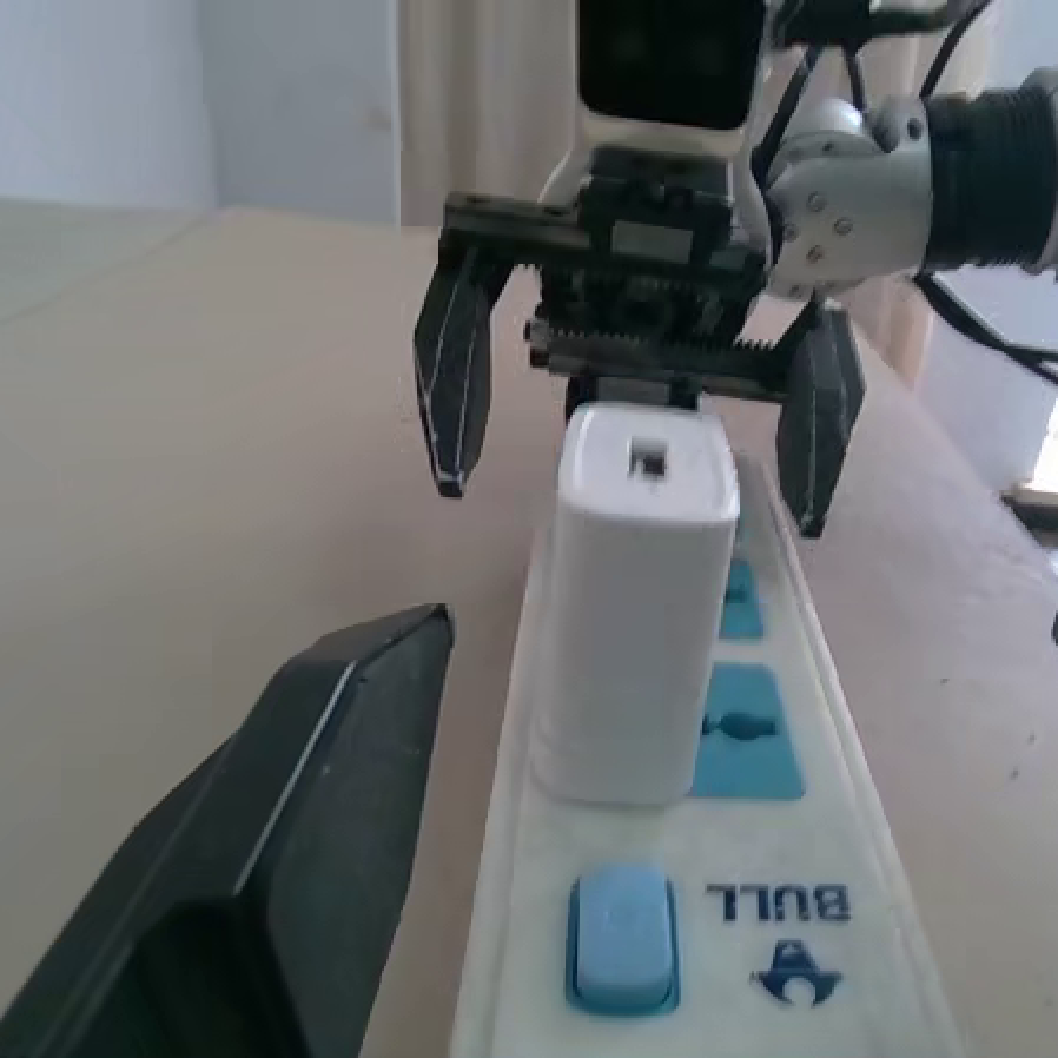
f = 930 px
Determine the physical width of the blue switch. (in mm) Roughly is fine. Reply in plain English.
About 12 mm.

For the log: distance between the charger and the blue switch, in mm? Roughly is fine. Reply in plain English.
I get 39 mm.

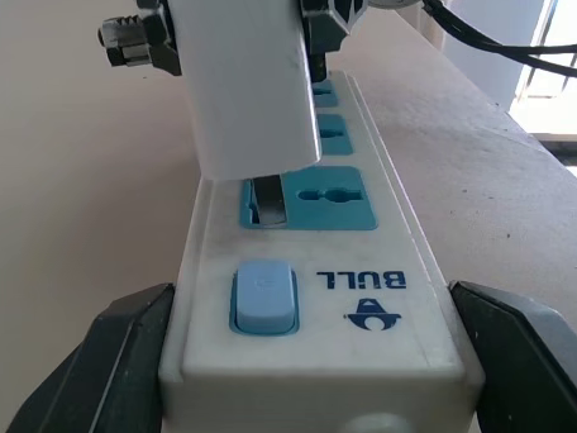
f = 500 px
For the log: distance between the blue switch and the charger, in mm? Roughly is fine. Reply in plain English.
I get 42 mm.

